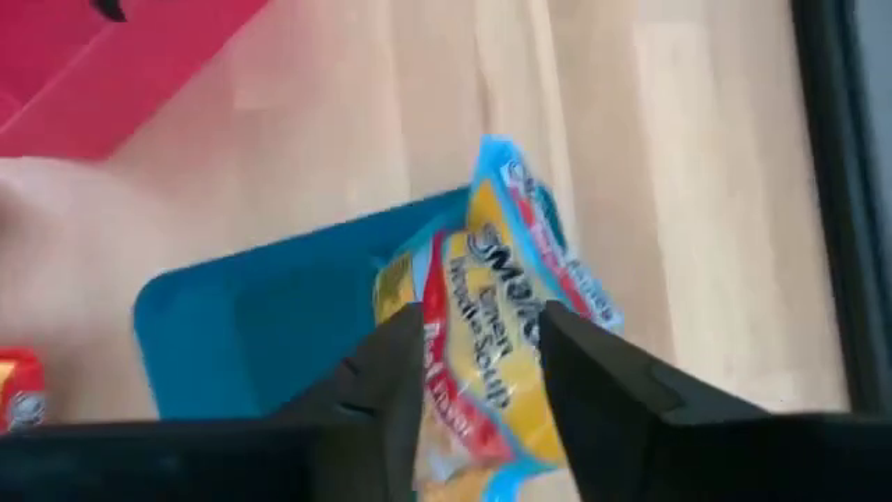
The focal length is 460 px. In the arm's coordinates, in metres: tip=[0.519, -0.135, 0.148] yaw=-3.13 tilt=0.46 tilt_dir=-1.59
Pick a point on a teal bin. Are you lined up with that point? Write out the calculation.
Teal bin: at (252, 320)
Going straight down, the gripper lands at: (459, 312)
Gap right in the picture ≈ -0.115 m
Gap up in the picture ≈ -0.005 m
Picture right, in the arm's axes = (cos(yaw), sin(yaw)) = (cos(-3.13), sin(-3.13)) = (-1.000, -0.012)
Picture up, in the arm's axes = (-sin(yaw), cos(yaw)) = (0.012, -1.000)
Move = gap right · picture right + gap up · picture up = -0.115 · (-1.000, -0.012) + (-0.005) · (0.012, -1.000) = (0.115, 0.006) m
Goal = tip + move = (0.519, -0.135) + (0.115, 0.006) = (0.634, -0.129) m
Length of the move = √(0.115² + 0.006²) = 0.115 m
Lined up (within 0.02 m)? 0.115 ≥ 0.02, so no
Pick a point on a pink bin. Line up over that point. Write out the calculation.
Pink bin: at (94, 70)
Going straight down, the gripper lands at: (459, 312)
Gap right in the picture ≈ -0.167 m
Gap up in the picture ≈ 0.109 m
Picture right, in the arm's axes = (cos(yaw), sin(yaw)) = (cos(-3.13), sin(-3.13)) = (-1.000, -0.012)
Picture up, in the arm's axes = (-sin(yaw), cos(yaw)) = (0.012, -1.000)
Move = gap right · picture right + gap up · picture up = -0.167 · (-1.000, -0.012) + 0.109 · (0.012, -1.000) = (0.168, -0.107) m
Goal = tip + move = (0.519, -0.135) + (0.168, -0.107) = (0.687, -0.242) m
Length of the move = √(0.168² + (-0.107)²) = 0.199 m
Already lined up (within 0.02 m)? 0.199 ≥ 0.02, so no
